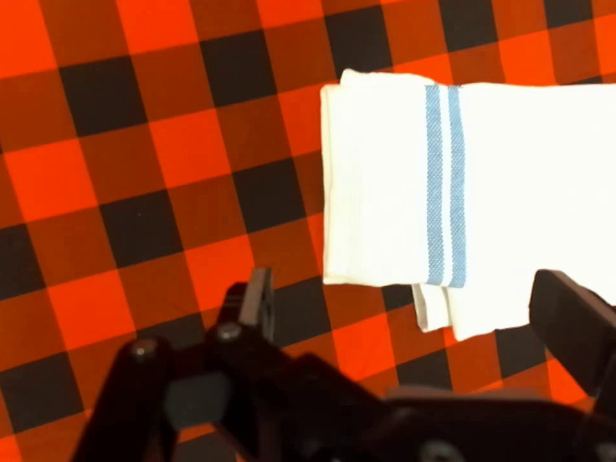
Find out if the under-layer seen at (477, 311) is farther than 600 mm from the camera
Write 1 for yes and 0 for no. -> 0
I want to know how far the under-layer seen at (477, 311) is from the spot at pixel (38, 293). Measure in mm. Tell me briefly. -> 274 mm
I'd like the distance from the camera to the spot at pixel (512, 125). Measure in mm. Answer in a sentence. -> The camera is 309 mm from the spot at pixel (512, 125).
depth from camera for the spot at pixel (236, 94)
Measure in mm. Answer in a sentence. -> It's 293 mm away.
The spot at pixel (38, 293): less than 200 mm from camera? Write 1 for yes and 0 for no. -> 0
